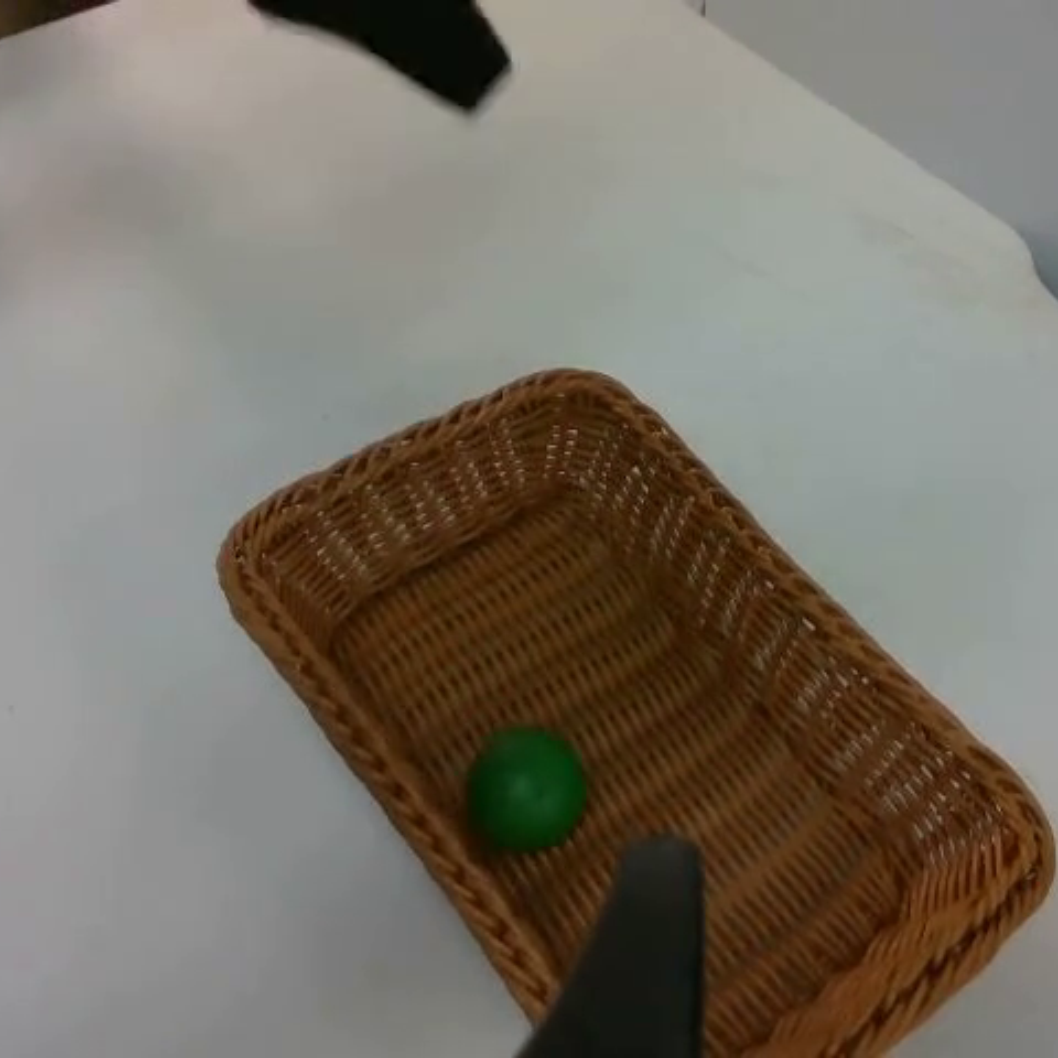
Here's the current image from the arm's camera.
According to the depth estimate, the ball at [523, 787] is 483 mm from the camera.
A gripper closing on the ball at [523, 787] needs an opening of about 45 mm.
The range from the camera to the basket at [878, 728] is 514 mm.
